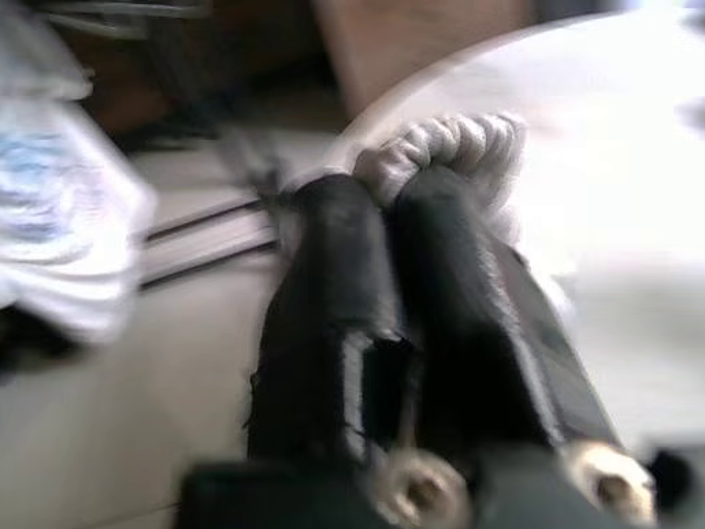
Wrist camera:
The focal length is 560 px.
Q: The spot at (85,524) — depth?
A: 84.6 centimetres
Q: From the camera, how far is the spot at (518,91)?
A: 53.0 centimetres
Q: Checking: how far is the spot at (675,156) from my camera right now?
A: 41.7 centimetres
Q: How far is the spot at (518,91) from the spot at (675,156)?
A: 16.4 centimetres
